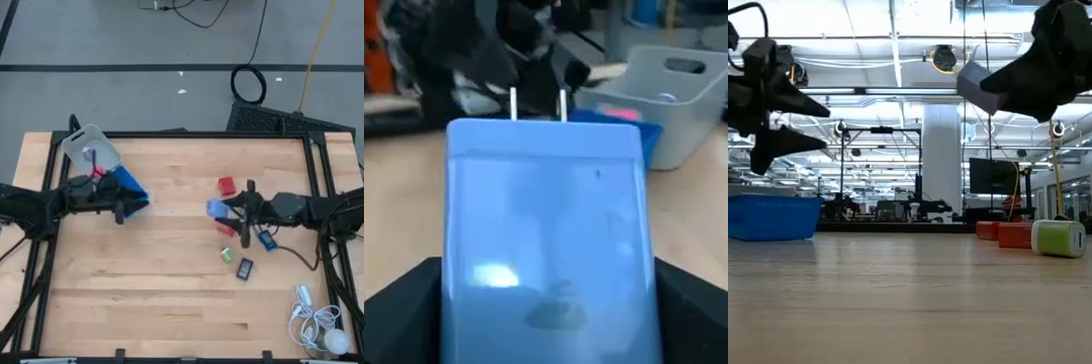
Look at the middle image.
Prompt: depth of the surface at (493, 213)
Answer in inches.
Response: 3.5 in

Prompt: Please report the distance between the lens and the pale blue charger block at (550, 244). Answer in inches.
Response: 3.5 in

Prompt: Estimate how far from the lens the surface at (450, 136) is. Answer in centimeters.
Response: 9.3 cm

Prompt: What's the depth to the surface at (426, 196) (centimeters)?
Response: 46.2 cm

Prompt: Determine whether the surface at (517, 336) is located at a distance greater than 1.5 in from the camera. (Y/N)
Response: Y

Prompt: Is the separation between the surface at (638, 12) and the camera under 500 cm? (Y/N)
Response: Y

